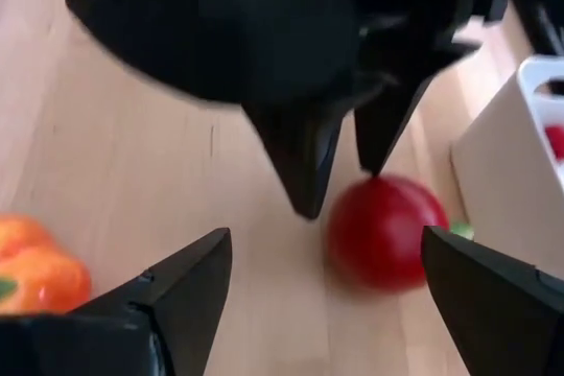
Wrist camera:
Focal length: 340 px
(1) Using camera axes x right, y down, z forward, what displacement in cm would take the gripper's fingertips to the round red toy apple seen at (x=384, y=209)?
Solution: (4.0, -0.8, 7.3)
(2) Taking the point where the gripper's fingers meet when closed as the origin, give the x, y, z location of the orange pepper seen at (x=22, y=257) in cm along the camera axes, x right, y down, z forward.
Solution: (-12.1, 0.9, 3.0)
